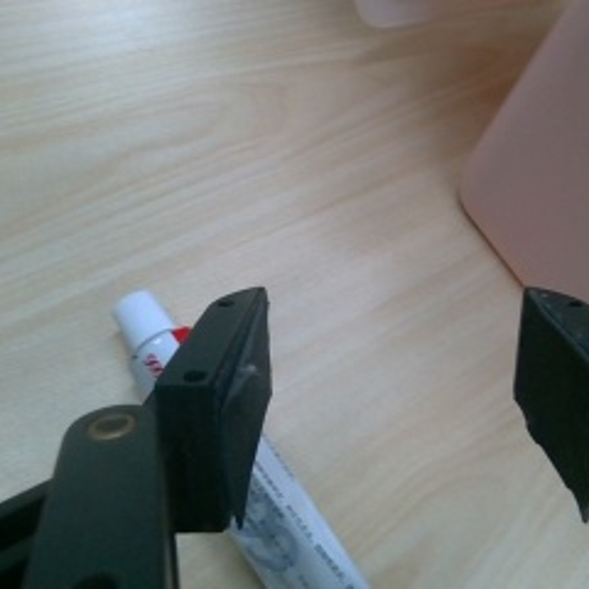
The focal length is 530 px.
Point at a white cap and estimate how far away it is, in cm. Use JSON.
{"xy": [143, 320], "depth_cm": 15.4}
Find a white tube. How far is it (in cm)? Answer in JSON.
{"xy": [290, 546], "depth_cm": 13.5}
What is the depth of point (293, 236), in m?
0.202
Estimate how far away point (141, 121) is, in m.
0.204
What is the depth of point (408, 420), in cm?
18.4
